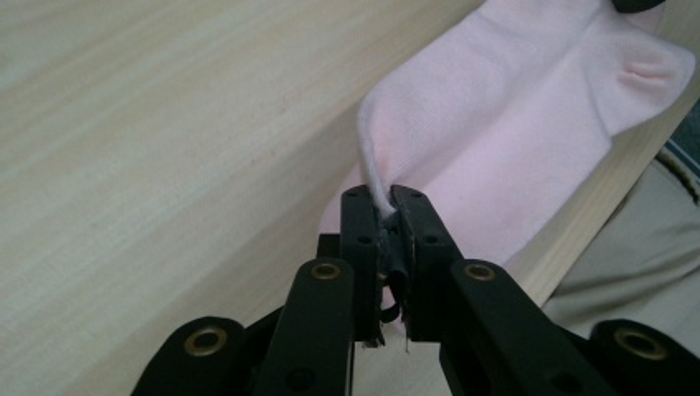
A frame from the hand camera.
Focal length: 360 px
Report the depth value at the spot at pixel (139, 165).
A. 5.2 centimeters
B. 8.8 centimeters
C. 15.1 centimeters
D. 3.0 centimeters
C
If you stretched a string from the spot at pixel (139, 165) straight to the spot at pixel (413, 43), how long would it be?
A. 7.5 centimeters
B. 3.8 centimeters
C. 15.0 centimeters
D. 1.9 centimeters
C
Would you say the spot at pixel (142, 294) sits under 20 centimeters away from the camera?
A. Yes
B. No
A
